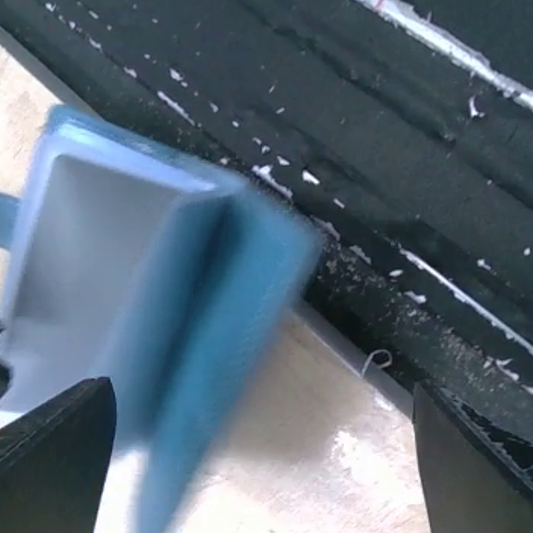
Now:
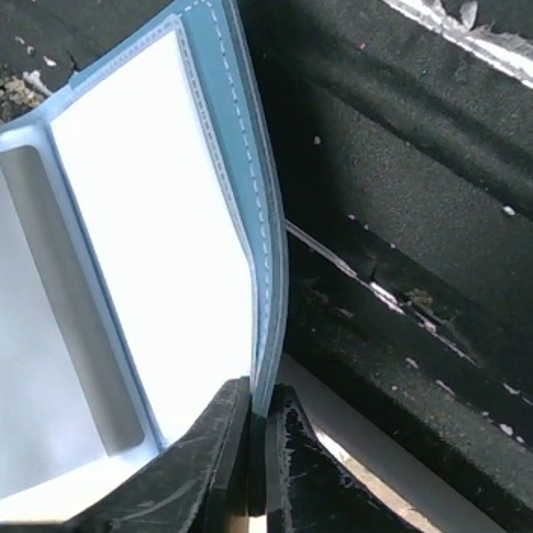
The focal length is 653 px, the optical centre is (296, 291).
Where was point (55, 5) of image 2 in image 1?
[297, 119]
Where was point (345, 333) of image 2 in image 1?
[529, 409]
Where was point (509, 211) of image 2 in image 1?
out of view
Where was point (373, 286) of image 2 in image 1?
out of view
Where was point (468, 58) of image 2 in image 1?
out of view
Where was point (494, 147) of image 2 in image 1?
out of view
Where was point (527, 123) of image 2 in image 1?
out of view
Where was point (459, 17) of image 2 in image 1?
out of view
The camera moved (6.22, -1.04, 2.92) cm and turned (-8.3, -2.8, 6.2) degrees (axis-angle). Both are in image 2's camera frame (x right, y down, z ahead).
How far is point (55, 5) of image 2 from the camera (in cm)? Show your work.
In image 1: (297, 119)
Lens distortion: small
With the camera's turn undone = (297, 119) rotated by (8.3, 2.8, -6.2) degrees = (305, 12)
Shift in x = 305 - 55 = 250 px
Pixels from centre = 305 - 296 = 9 px
Depth = (focal length * move right - pixels from centre * move ahead) / shift = (653 * 6.22 - 9 * 2.92) / 250 = (4061.66 - 26.28) / 250 = 4035.38 / 250 = 16.1 cm
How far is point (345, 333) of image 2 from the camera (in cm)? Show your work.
In image 1: (529, 409)
Lens distortion: small
With the camera's turn undone = (529, 409) rotated by (8.3, 2.8, -6.2) degrees = (569, 287)
Shift in x = 569 - 345 = 224 px
Pixels from centre = 569 - 296 = 273 px
Depth = (focal length * move right - pixels from centre * move ahead) / shift = (653 * 6.22 - 273 * 2.92) / 224 = (4061.66 - 797.16) / 224 = 3264.5 / 224 = 14.6 cm
